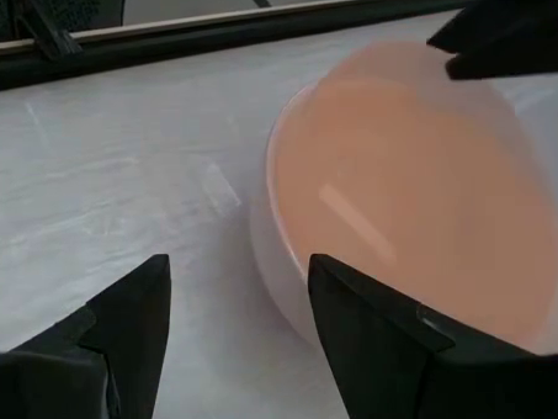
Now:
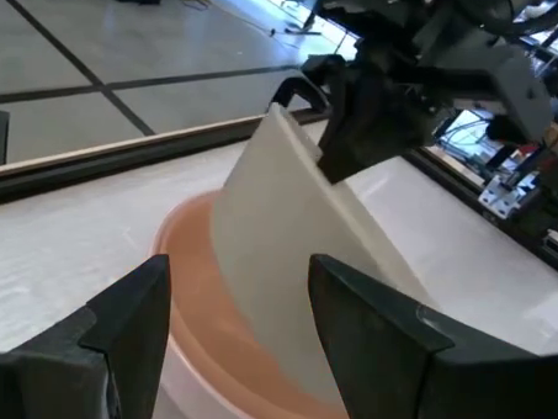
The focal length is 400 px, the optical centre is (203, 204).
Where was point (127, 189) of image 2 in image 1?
[246, 66]
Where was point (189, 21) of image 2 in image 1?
out of view
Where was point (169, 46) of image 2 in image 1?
out of view
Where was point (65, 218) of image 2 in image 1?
[179, 91]
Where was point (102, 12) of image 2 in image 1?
out of view
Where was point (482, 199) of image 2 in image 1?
out of view
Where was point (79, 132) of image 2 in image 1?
[194, 4]
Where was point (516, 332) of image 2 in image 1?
out of view
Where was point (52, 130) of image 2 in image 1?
[167, 0]
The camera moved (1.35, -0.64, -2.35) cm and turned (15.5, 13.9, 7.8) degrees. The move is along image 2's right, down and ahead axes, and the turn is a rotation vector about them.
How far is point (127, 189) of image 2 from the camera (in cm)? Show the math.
Same point in image 1: (246, 66)
Lens distortion: small
Corrected for the turn = (246, 66) rotated by (-15.5, -13.9, -7.8) degrees = (137, 181)
Parallax in x = 137 − 127 = 10 px
Pixels from centre = 137 − 203 = -66 px
Depth = (focal length × move right − pixels from centre × move ahead) ÷ parallax = (400 × 1.35 − (-66) × (-2.35)) ÷ 10 = (540 − 155.1) ÷ 10 = 384.9 ÷ 10 = 38.5 cm
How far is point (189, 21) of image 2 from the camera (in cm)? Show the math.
Same point in image 1: out of view, so can't triangulate
Depth by eye ≈ 360.9 cm
